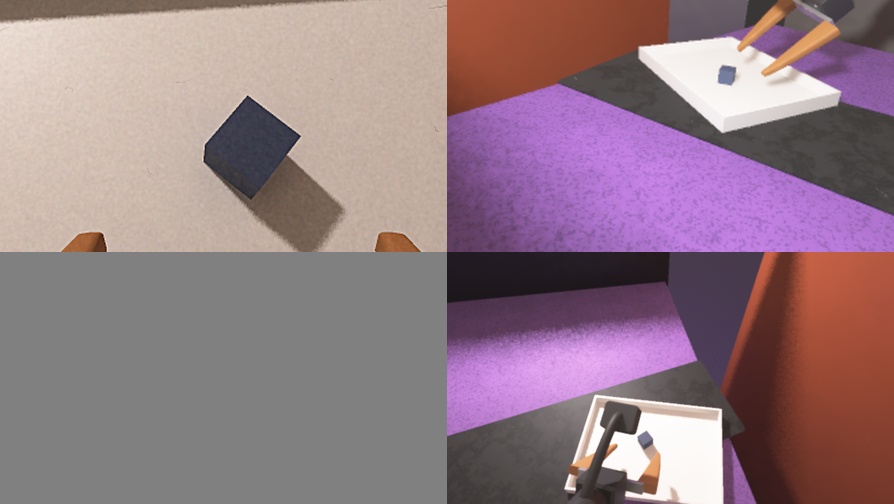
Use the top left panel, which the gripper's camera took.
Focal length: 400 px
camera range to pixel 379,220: 0.15 m
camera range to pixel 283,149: 0.13 m
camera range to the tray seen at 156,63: 0.16 m
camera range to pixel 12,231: 0.14 m
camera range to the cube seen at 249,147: 0.13 m
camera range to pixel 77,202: 0.14 m
